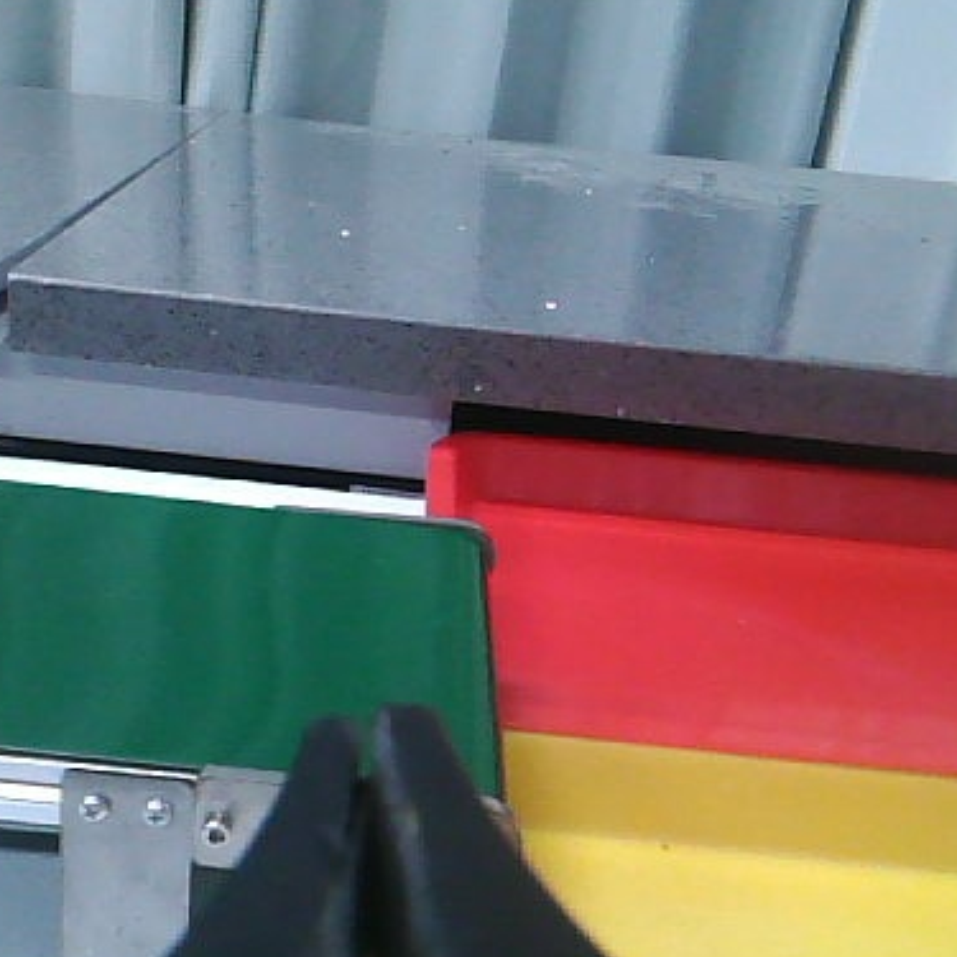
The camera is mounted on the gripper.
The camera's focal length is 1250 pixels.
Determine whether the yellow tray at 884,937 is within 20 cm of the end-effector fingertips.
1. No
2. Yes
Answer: 1. No
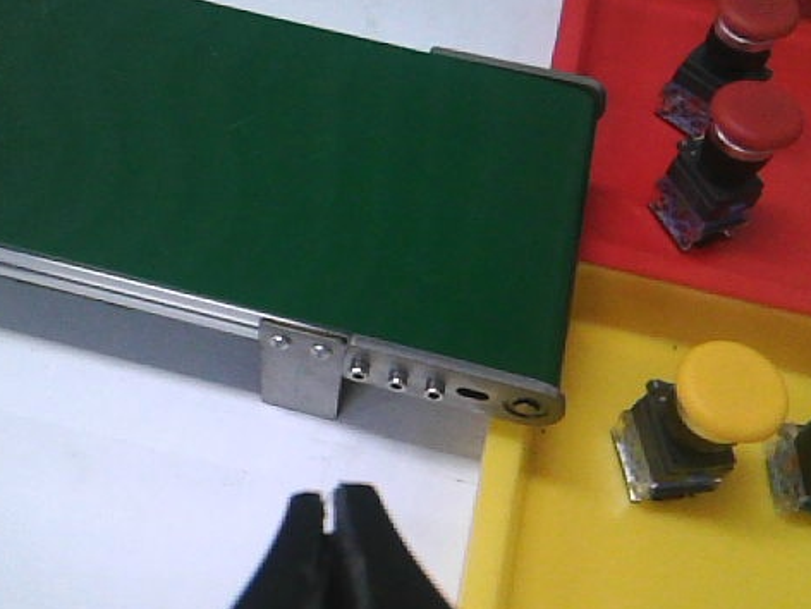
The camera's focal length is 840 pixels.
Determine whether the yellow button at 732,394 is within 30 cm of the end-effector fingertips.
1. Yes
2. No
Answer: 1. Yes
